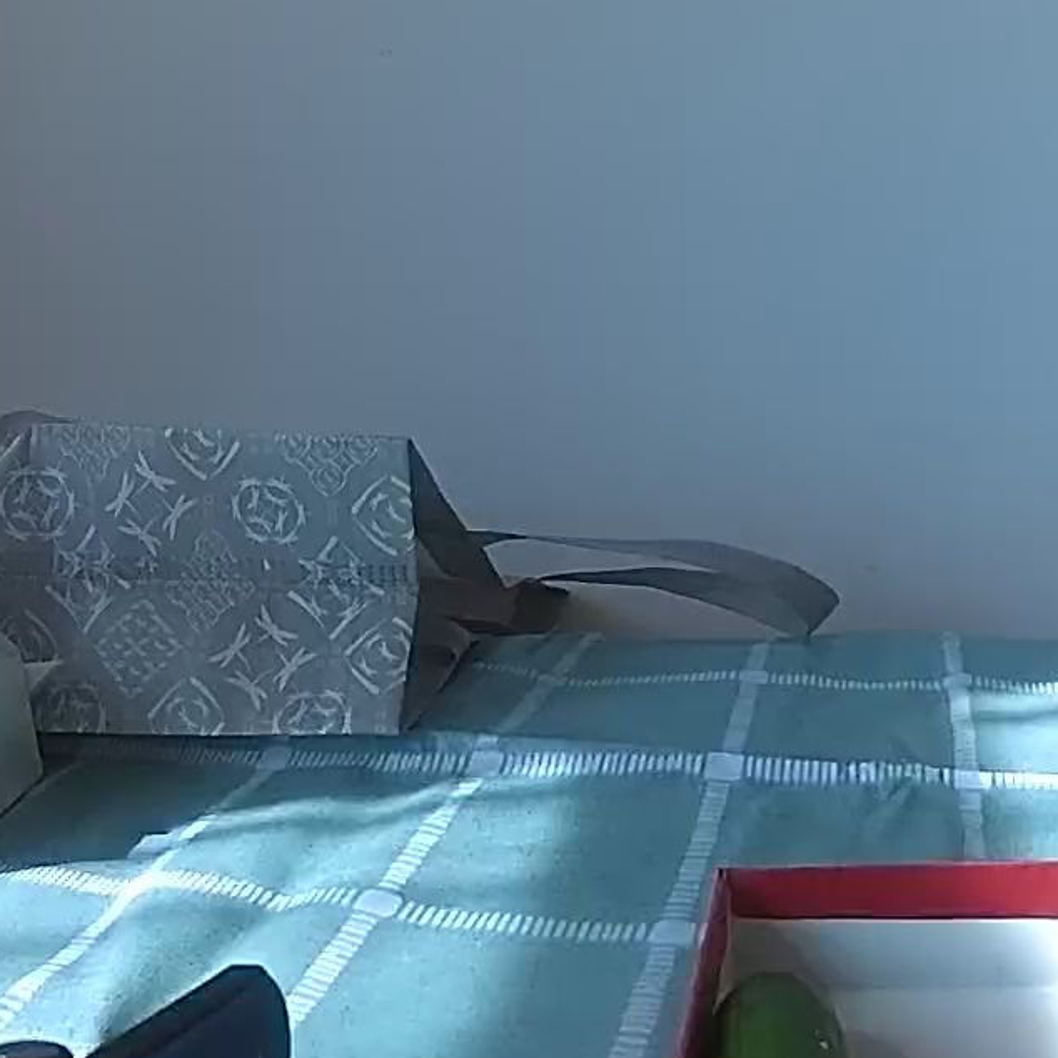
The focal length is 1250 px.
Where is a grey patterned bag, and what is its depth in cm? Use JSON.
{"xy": [216, 583], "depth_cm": 48.4}
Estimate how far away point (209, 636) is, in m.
0.478
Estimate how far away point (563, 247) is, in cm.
70.8
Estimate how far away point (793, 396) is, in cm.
70.9
